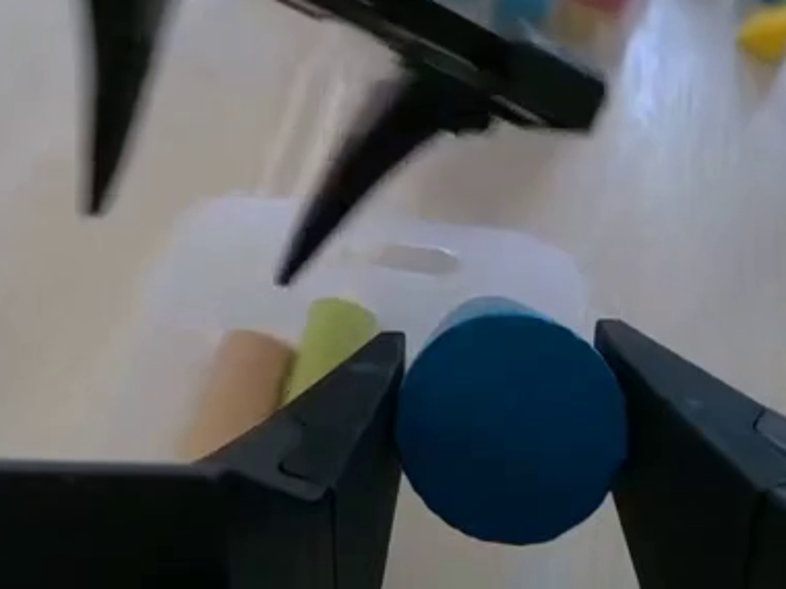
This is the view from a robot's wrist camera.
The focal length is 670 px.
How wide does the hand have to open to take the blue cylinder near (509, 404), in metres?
Roughly 0.028 metres
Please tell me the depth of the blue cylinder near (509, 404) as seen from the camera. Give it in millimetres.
Roughly 80 millimetres
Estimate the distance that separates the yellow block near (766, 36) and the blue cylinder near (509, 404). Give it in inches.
Roughly 16.0 inches
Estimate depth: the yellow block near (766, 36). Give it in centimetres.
Roughly 40.1 centimetres
